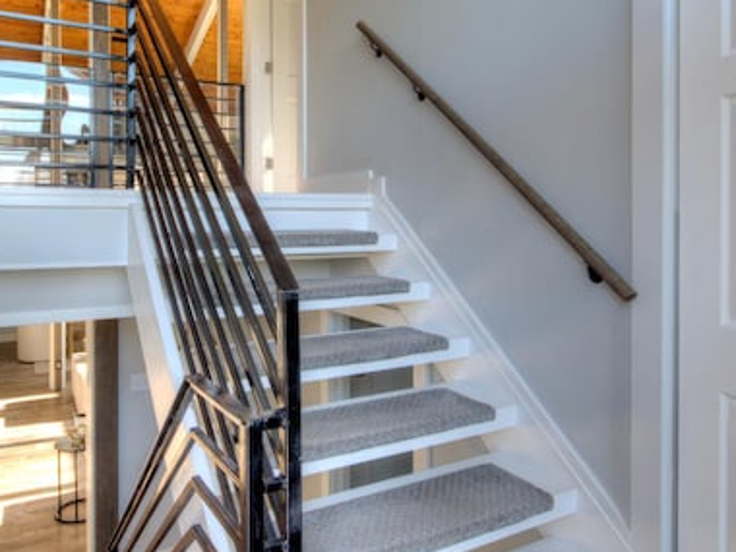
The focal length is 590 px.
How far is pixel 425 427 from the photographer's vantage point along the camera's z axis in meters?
2.11

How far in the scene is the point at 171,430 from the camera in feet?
5.69

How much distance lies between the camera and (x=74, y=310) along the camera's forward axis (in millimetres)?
2423

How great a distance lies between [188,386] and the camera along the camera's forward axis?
1.59 metres

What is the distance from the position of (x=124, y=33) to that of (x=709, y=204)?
2.34 m

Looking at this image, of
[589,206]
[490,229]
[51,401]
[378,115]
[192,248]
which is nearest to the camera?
[192,248]

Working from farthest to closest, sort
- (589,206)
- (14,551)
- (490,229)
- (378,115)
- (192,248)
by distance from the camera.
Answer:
1. (14,551)
2. (378,115)
3. (490,229)
4. (589,206)
5. (192,248)

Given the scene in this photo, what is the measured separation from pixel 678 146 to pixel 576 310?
621 millimetres

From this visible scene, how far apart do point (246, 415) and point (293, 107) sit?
3.83 metres

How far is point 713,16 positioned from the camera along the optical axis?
1.69m

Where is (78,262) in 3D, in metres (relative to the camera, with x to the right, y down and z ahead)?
(-1.14, -0.05, 2.24)

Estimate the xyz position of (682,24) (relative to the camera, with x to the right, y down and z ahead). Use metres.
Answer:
(0.90, -0.73, 1.75)

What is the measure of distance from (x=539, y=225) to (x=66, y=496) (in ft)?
16.3

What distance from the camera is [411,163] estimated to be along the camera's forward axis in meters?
2.89

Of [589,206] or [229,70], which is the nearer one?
[589,206]

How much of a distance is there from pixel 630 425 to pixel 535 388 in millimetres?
370

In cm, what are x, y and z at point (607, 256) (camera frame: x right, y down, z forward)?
(76, -7, 199)

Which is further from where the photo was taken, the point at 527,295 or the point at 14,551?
the point at 14,551

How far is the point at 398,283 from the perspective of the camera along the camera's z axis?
8.70ft

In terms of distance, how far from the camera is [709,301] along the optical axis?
5.82 ft

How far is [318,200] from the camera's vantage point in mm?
2909

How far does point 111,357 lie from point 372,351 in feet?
8.22

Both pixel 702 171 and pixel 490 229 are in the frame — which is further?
pixel 490 229
